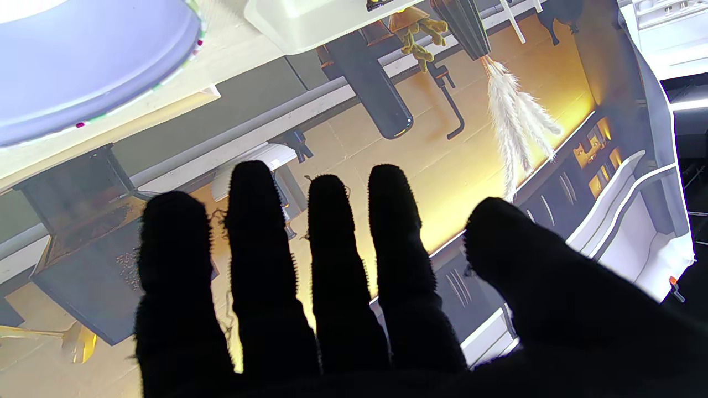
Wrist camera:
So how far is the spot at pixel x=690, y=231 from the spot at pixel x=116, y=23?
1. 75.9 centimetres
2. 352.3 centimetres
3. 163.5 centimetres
3.
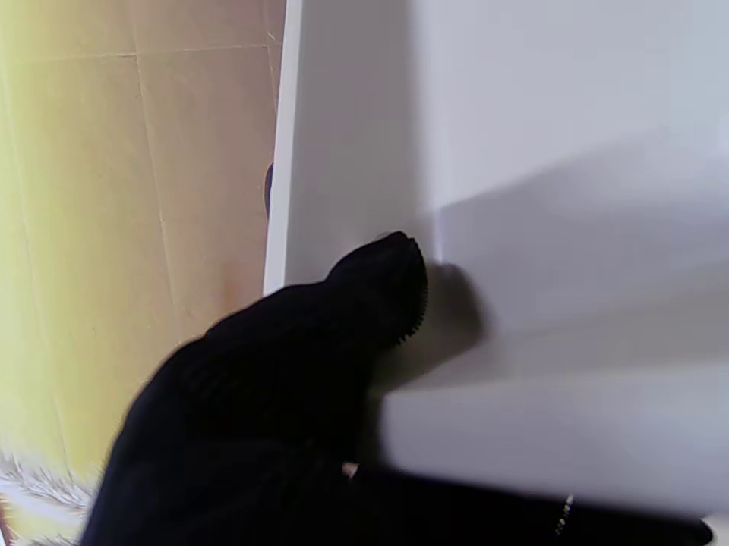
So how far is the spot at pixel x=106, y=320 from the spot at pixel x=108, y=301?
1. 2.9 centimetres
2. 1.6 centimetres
2.
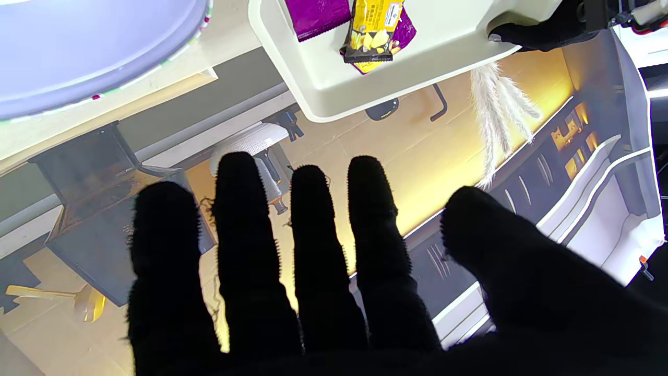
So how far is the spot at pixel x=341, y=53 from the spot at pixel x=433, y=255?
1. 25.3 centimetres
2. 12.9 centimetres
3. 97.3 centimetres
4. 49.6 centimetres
4.
